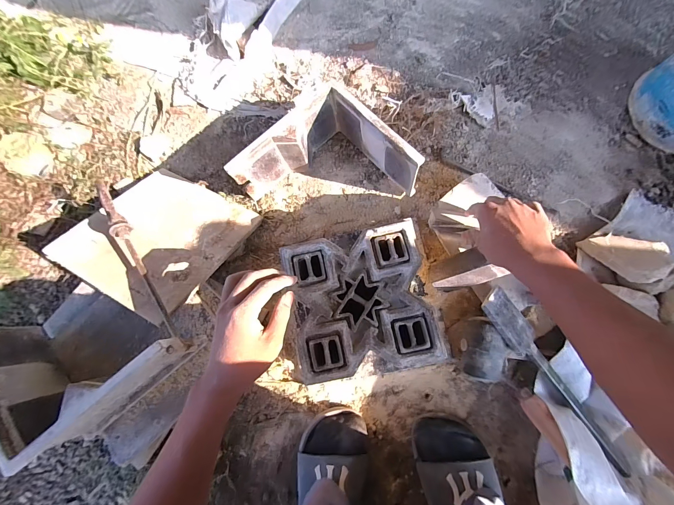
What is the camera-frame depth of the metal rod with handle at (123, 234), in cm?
45.6
